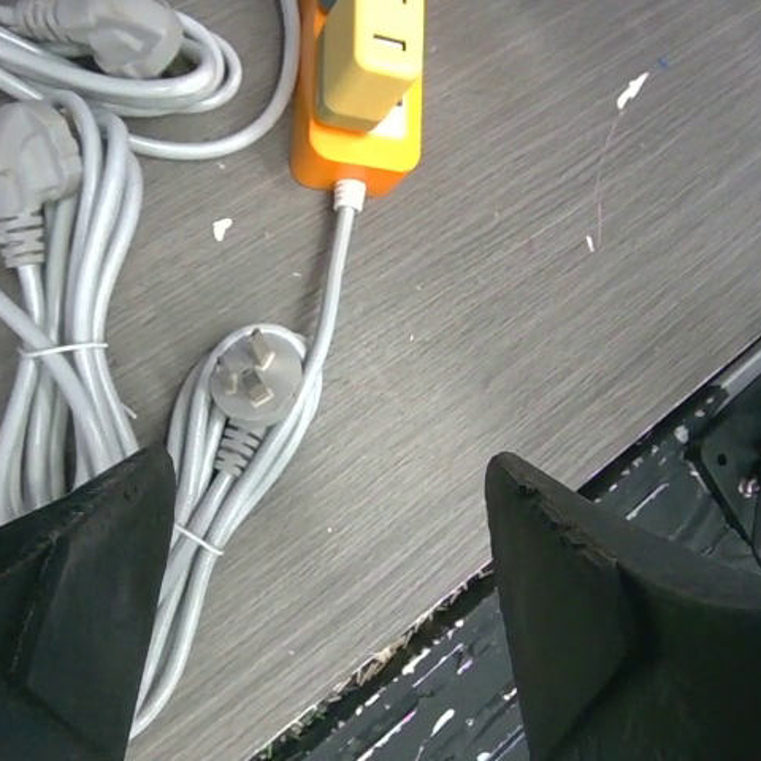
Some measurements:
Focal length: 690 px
Relative to my fingers, the yellow plug @ 370,48 is on my right.
